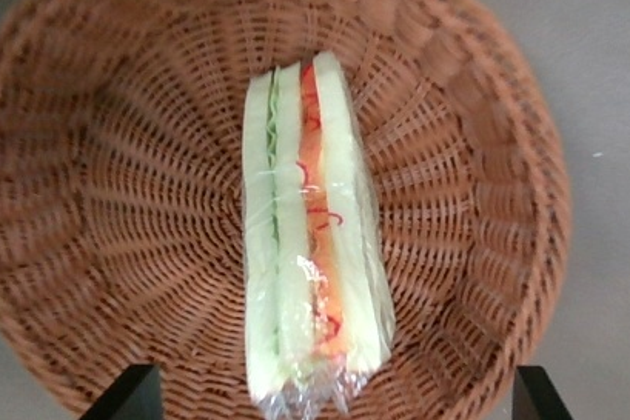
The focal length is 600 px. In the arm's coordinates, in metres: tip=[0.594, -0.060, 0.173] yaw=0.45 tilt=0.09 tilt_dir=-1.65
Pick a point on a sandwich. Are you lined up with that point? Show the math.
Sandwich: at (310, 237)
Where the gripper would land: (362, 271)
Offset right in the image ≈ -0.021 m
Offset up in the image ≈ 0.011 m
Image right, in the arm's axes = (cos(yaw), sin(yaw)) = (cos(0.45), sin(0.45)) = (0.900, 0.435)
Image up, in the arm's axes = (-sin(yaw), cos(yaw)) = (-0.435, 0.900)
Move = offset right · image right + offset up · image up = -0.021 · (0.900, 0.435) + 0.011 · (-0.435, 0.900) = (-0.024, 0.001) m
New position = tip + move = (0.594, -0.060) + (-0.024, 0.001) = (0.570, -0.059) m
Distance to move = √((-0.024)² + 0.001²) = 0.024 m
Lined up (within 0.02 m)? 0.024 ≥ 0.02, so no
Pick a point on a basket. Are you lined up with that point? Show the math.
Basket: at (76, 145)
Where the gripper would land: (362, 271)
Offset right in the image ≈ -0.161 m
Offset up in the image ≈ 0.035 m
Image right, in the arm's axes = (cos(yaw), sin(yaw)) = (cos(0.45), sin(0.45)) = (0.900, 0.435)
Image up, in the arm's axes = (-sin(yaw), cos(yaw)) = (-0.435, 0.900)
Move = offset right · image right + offset up · image up = -0.161 · (0.900, 0.435) + 0.035 · (-0.435, 0.900) = (-0.160, -0.039) m
New position = tip + move = (0.594, -0.060) + (-0.160, -0.039) = (0.434, -0.099) m
Distance to move = √((-0.160)² + (-0.039)²) = 0.165 m
Lined up (within 0.02 m)? 0.165 ≥ 0.02, so no
